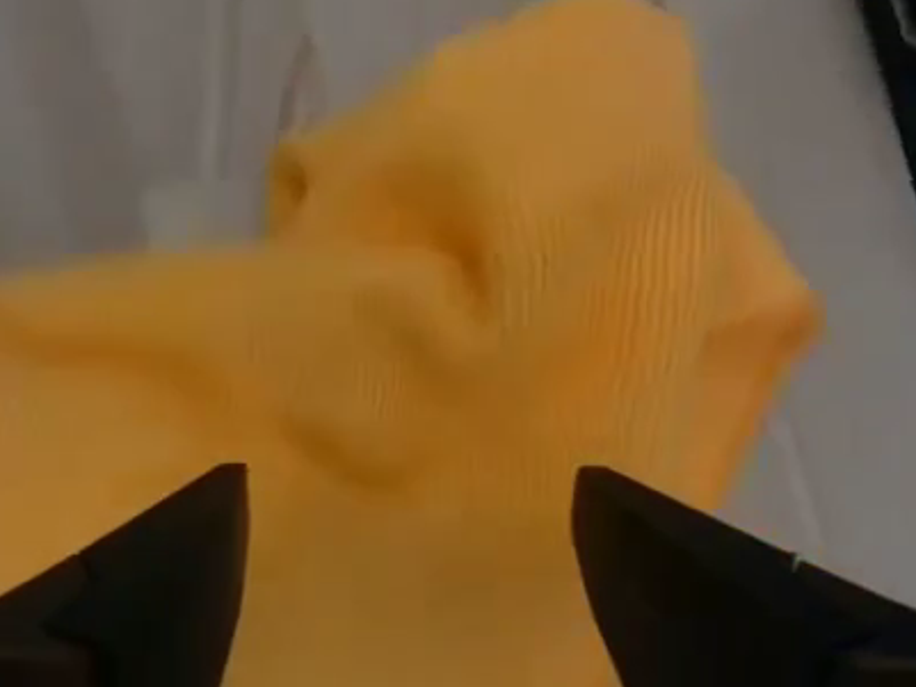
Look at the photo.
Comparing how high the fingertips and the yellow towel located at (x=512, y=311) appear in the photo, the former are lower.
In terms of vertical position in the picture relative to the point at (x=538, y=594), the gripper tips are further up.
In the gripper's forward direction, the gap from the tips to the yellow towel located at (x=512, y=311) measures 3.5 centimetres.
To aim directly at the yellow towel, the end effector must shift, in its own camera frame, up.
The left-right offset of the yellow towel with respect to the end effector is 1.8 centimetres right.
